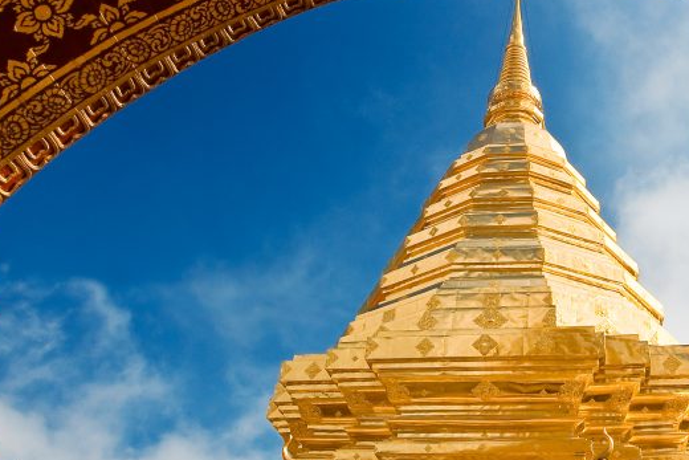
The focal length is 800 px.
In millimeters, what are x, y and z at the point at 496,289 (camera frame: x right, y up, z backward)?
(2236, -875, -11439)

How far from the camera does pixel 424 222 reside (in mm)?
15317

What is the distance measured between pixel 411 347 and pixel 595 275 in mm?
3907

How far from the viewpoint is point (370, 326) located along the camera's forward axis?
1216 centimetres

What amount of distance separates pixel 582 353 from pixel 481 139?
8.31 meters

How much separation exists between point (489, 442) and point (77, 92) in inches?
268

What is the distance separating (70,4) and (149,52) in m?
0.42

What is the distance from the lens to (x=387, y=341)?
419 inches

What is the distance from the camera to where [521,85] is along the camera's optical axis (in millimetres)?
19787

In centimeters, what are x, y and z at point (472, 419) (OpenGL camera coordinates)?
(163, -238, -989)

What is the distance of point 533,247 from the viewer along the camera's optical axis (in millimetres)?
12629

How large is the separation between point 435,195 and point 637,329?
5.57m

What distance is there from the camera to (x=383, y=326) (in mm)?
11925

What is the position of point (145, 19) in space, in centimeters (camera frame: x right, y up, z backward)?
(-96, 107, -439)

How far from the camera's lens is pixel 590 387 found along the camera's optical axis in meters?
9.78

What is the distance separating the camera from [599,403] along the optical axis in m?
9.83

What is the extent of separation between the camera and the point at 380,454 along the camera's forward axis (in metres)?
9.88
